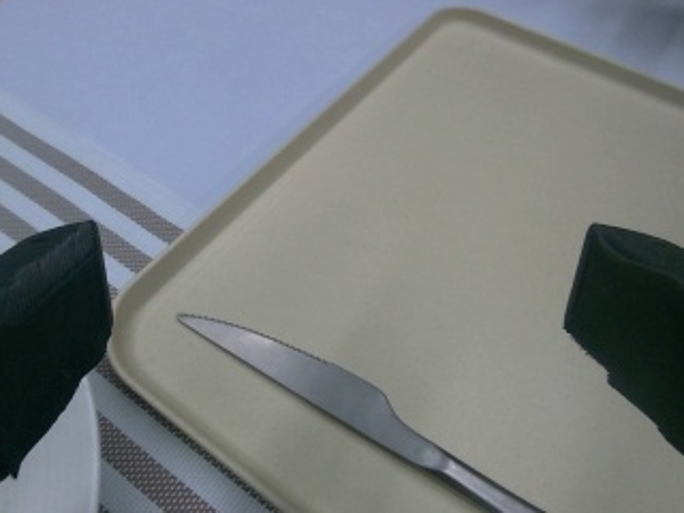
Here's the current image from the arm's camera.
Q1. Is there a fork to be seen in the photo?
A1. No, there is no fork in view.

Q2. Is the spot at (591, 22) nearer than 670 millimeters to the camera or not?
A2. Yes

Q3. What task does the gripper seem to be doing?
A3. It seems to be reaching to pick up a knife from a tray, or to have just put it down there.

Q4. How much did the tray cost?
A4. I can't tell what the tray cost from a photo.

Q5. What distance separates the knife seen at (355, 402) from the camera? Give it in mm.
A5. 198

